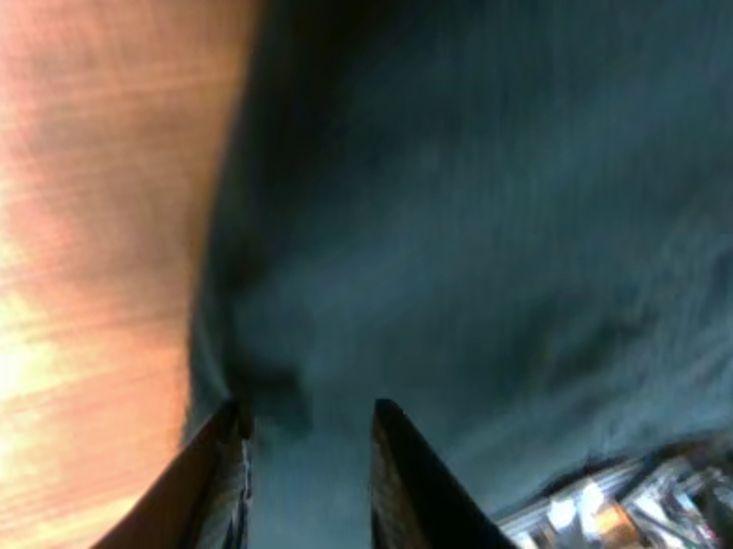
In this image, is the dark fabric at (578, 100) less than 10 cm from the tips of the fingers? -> yep
